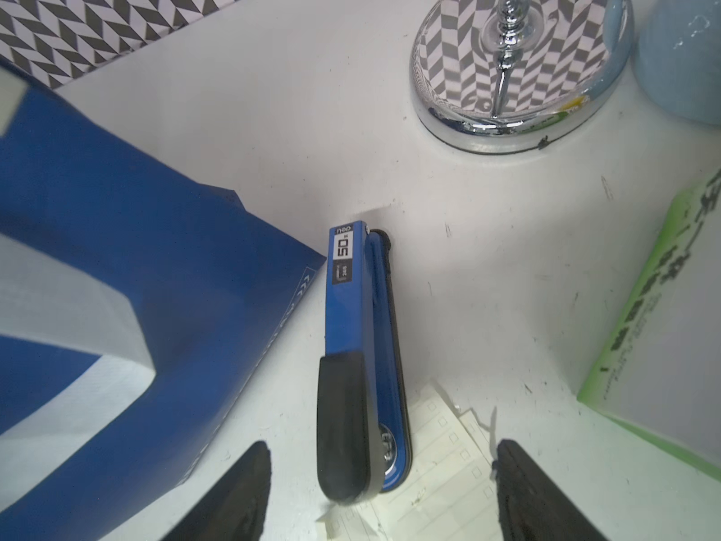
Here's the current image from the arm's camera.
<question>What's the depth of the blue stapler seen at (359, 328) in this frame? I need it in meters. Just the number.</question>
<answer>0.16</answer>
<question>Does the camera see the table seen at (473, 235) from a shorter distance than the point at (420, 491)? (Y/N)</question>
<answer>N.</answer>
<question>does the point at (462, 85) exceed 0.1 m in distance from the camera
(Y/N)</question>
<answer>Y.</answer>
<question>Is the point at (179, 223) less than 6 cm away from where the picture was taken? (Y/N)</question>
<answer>N.</answer>
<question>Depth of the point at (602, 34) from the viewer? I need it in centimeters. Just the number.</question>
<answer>20</answer>
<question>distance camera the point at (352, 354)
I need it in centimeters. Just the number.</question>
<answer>15</answer>
